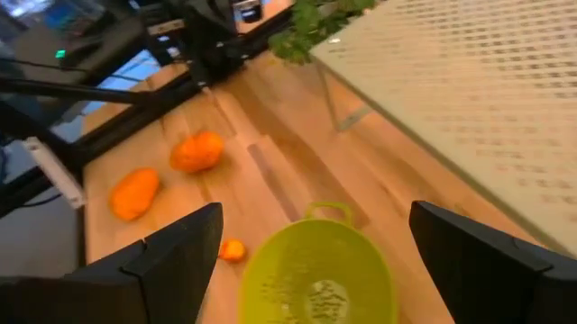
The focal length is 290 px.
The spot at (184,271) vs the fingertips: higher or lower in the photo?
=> In the photo, the spot at (184,271) appears lower than the fingertips.
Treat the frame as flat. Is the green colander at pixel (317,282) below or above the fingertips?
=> In the frame, the green colander at pixel (317,282) is below the fingertips.
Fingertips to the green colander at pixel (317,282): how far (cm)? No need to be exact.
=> Distance from the claw tips to the green colander at pixel (317,282) is estimated at 26cm.
